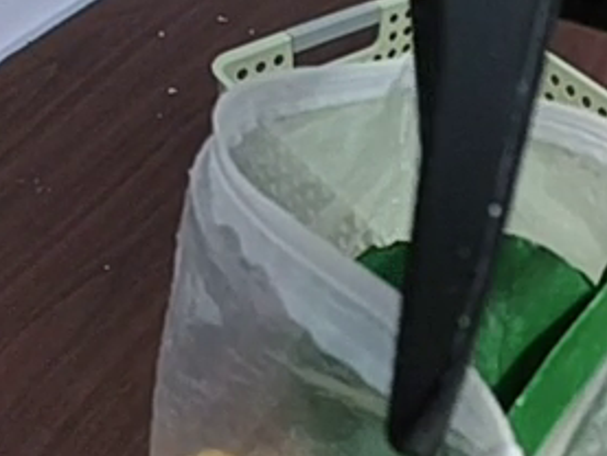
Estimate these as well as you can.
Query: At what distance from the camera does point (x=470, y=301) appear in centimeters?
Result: 6.0 cm
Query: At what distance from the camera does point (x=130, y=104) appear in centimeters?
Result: 57.4 cm
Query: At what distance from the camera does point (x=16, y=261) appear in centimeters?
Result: 46.3 cm
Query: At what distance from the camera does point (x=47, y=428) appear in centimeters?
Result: 38.6 cm
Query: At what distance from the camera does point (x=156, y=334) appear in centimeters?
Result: 42.9 cm
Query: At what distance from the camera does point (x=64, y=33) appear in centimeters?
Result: 64.0 cm
